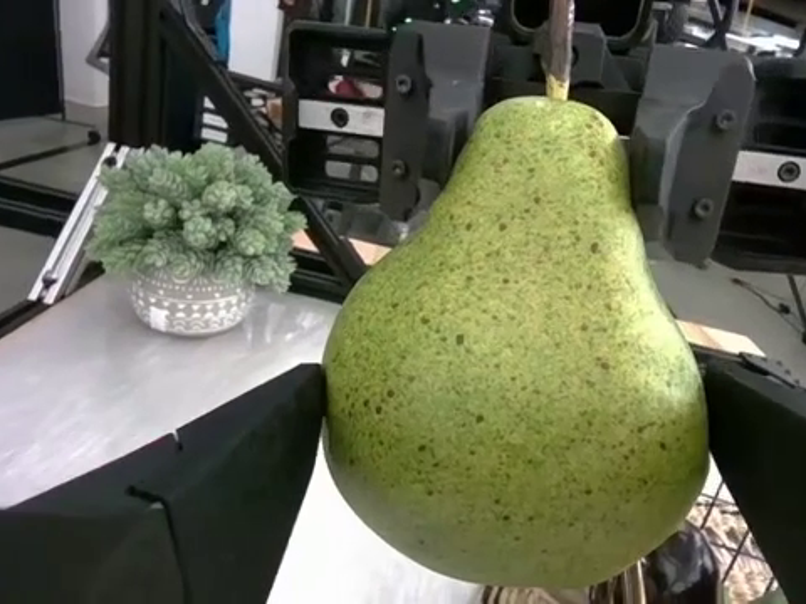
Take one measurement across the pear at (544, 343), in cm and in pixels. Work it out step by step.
Physical size: about 6.3 cm
Opposite edges: (328, 417), (662, 304)
Apparent size = sqrt((662 - 328)^2 + (417 - 304)^2) = 353 px
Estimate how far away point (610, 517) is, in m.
0.087
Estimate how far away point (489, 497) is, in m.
0.086
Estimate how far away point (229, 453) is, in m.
0.072
